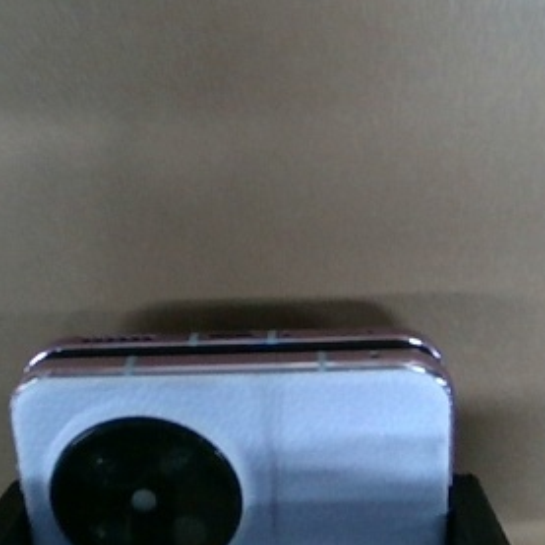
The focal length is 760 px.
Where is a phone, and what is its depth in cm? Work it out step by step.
Pixel: (237, 492)
Opposite edges: (28, 510), (445, 510)
Apparent span = 445 - 28 = 417 px
Actual span: about 7.3 cm
Distance = focal length * actual span / apparent span = 760 * 7.3 / 417 = 13.3 cm
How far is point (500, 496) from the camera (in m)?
0.154
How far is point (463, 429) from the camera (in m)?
0.150
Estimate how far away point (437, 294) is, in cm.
14.0
